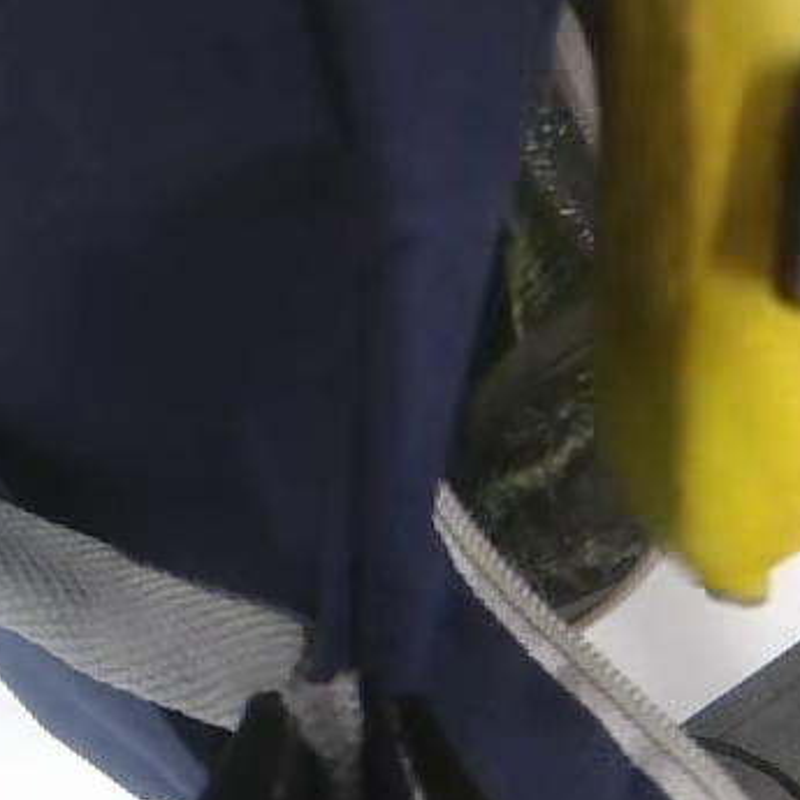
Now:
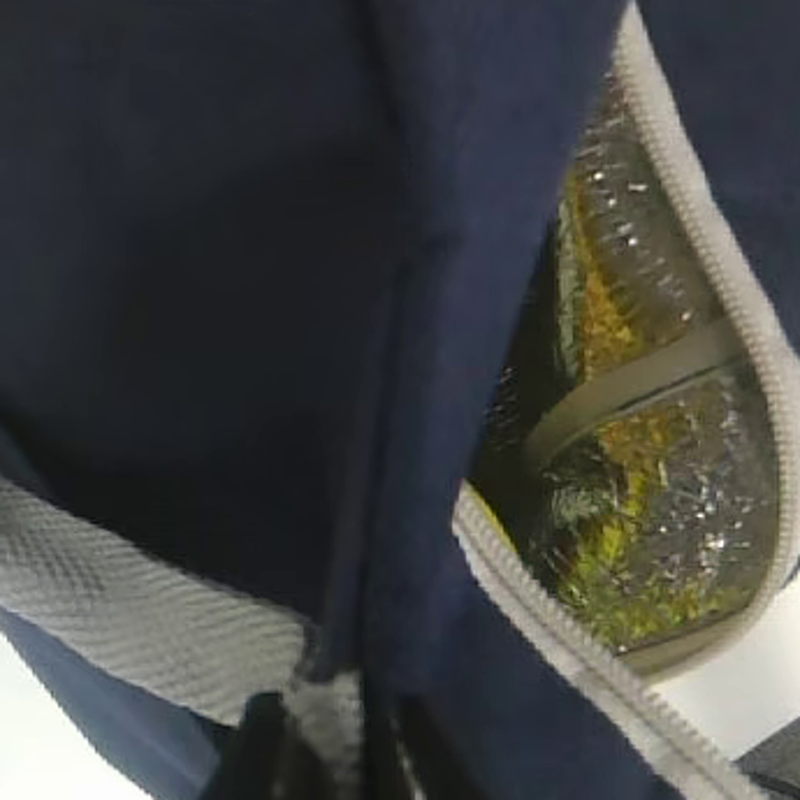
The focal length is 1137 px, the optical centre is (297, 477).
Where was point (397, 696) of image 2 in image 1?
on the gripper
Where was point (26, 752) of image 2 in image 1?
out of view
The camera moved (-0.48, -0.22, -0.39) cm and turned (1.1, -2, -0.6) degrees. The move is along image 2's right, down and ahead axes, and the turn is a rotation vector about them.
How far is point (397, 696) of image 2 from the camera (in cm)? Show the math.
Match in image 1: it moves with the camera, so can't triangulate
Depth ≈ 11.2 cm
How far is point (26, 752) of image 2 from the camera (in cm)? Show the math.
Match in image 1: out of view, so can't triangulate
Depth ≈ 28.7 cm
